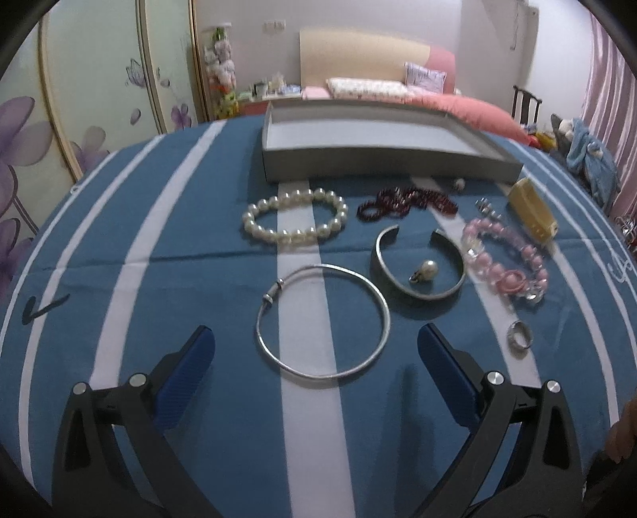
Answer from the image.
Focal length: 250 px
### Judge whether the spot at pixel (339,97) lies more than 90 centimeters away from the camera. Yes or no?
Yes.

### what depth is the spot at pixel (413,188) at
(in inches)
Approx. 8 inches.

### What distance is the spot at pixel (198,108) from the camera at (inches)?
Approx. 62 inches.

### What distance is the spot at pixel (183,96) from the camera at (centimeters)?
Approx. 130 centimeters.

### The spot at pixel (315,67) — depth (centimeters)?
Approx. 157 centimeters.

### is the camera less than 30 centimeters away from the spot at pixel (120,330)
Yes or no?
Yes.

